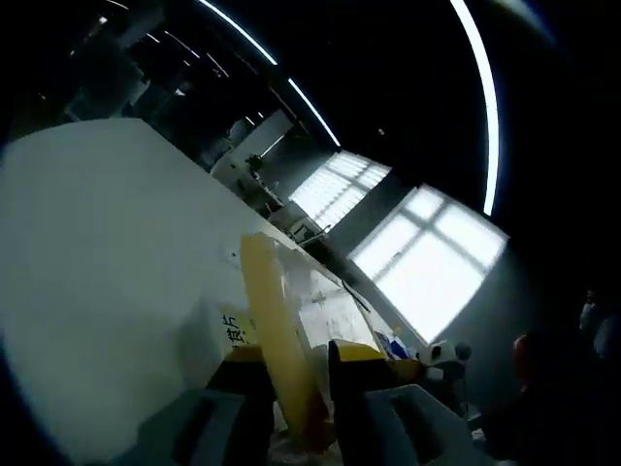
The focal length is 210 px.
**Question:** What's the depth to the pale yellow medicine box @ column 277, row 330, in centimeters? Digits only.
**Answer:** 9.1

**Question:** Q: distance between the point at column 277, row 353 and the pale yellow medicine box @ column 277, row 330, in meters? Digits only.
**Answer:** 0.011

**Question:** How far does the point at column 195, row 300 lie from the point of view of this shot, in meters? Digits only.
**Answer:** 0.221

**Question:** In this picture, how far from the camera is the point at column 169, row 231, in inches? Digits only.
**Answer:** 10.7

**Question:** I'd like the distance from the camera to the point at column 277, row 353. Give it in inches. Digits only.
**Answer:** 3.3

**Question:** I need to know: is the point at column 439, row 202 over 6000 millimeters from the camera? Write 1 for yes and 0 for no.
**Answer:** 0

